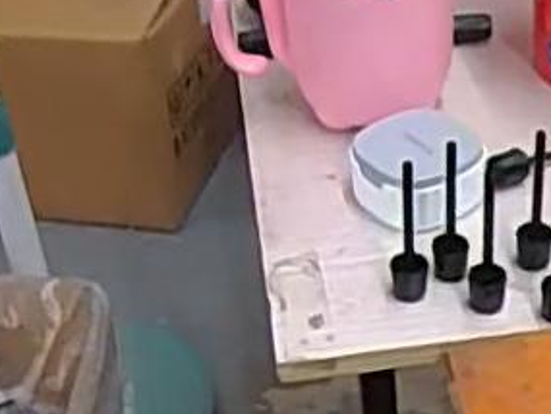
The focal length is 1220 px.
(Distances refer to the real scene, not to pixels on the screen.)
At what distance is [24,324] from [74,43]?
0.735 meters

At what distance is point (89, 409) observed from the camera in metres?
0.819

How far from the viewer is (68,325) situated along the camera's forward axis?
93.1 centimetres

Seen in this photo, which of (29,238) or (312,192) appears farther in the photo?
(29,238)

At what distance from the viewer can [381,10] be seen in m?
0.546

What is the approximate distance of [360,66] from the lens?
0.604m

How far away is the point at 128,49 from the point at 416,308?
113.7 cm

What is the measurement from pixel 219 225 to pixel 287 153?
3.507 ft

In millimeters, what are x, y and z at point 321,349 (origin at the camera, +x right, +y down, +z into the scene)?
(18, 55, 473)

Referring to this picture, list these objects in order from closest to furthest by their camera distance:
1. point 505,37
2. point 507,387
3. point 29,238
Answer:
1. point 507,387
2. point 505,37
3. point 29,238

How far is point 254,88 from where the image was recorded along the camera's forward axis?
60.9 centimetres

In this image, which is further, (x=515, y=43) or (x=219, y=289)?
(x=219, y=289)

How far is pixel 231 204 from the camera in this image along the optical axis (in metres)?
1.643

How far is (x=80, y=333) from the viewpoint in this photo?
0.930 metres

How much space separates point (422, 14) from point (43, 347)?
1.610ft

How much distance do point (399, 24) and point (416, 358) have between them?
0.562ft

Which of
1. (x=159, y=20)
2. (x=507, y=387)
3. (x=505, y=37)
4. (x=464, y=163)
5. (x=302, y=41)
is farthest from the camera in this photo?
(x=159, y=20)

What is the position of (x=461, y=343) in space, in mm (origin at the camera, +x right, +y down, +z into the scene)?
(71, 52, 462)

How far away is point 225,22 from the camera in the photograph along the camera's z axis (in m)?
0.577

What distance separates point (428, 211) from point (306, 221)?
0.056 metres

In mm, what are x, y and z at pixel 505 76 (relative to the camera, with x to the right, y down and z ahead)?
(118, -67, 617)

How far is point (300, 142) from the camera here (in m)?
0.588

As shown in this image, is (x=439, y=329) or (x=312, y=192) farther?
(x=312, y=192)
